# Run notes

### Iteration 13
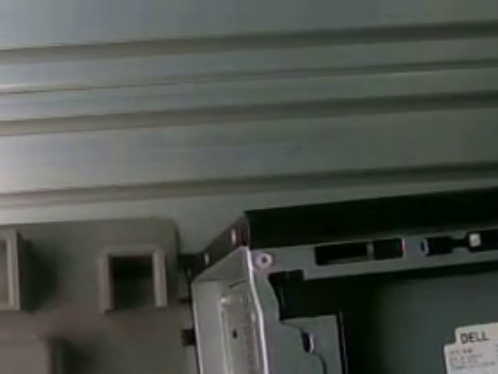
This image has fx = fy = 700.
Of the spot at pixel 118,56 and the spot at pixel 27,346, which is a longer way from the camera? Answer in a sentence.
That would be the spot at pixel 118,56.
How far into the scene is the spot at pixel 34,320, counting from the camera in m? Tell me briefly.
Close to 0.348 m.

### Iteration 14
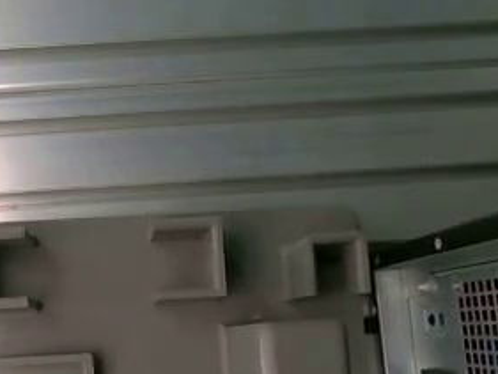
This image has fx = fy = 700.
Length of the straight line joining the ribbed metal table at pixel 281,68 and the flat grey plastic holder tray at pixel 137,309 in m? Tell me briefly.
0.155 m
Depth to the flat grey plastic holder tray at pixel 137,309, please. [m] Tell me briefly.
Roughly 0.359 m from the viewpoint.

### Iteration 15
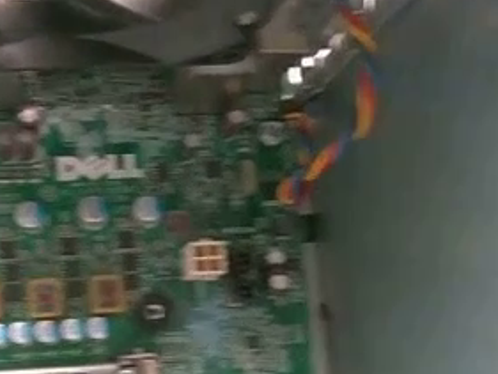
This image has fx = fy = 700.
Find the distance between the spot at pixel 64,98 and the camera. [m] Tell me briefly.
Approximately 0.221 m.
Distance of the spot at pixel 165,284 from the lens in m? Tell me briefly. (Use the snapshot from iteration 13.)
0.328 m from the camera.
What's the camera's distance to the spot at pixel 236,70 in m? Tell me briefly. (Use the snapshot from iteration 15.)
Maybe 0.204 m.
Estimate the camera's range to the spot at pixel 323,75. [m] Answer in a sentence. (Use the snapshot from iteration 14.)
I'd say 0.410 m.
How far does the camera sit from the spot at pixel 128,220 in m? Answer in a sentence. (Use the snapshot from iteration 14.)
The camera is 0.367 m from the spot at pixel 128,220.
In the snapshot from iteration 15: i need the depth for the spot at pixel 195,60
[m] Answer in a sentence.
It's about 0.175 m away.
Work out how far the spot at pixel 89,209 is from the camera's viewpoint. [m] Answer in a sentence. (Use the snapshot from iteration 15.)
I'd estimate 0.209 m.
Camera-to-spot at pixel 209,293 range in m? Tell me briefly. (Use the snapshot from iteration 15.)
Close to 0.218 m.
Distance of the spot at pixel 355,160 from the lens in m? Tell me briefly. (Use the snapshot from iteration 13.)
About 0.404 m from the camera.
